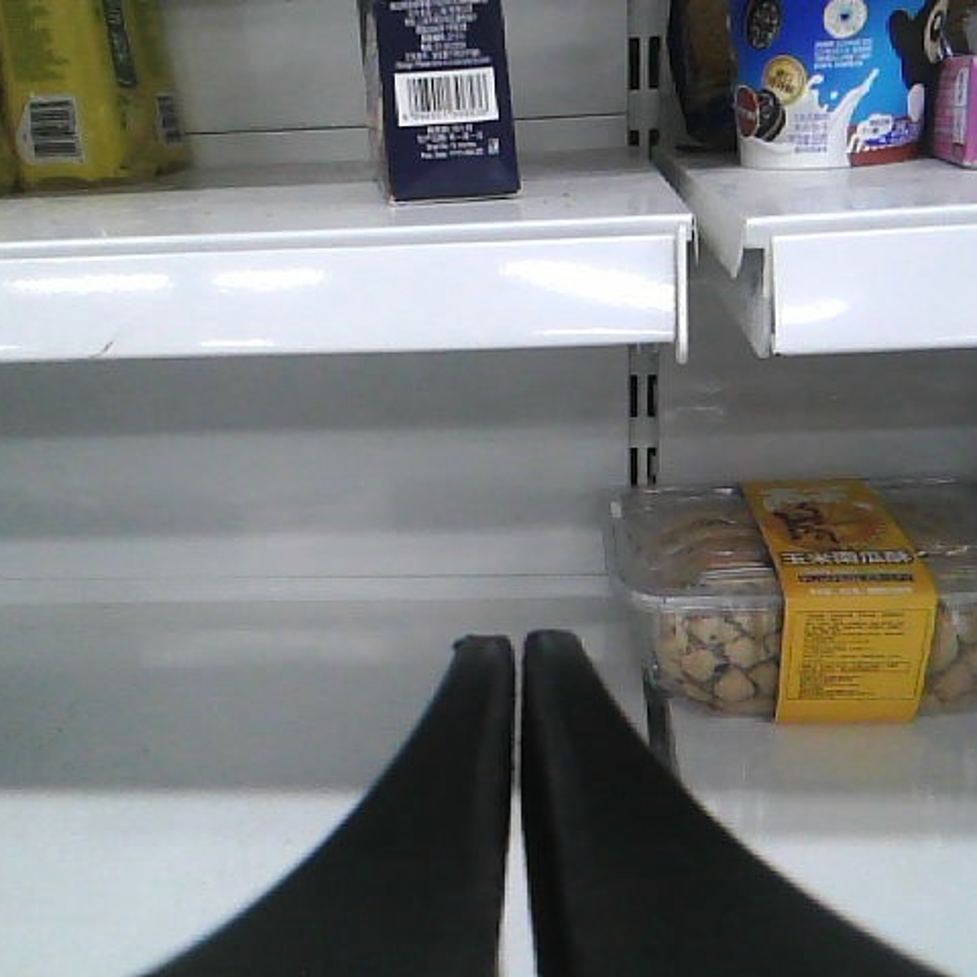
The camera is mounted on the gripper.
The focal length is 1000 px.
the yellow label @ x=839, y=601 measured width (cm) = 7.2
sensor-to-yellow label @ x=839, y=601 distance (cm) = 49.8
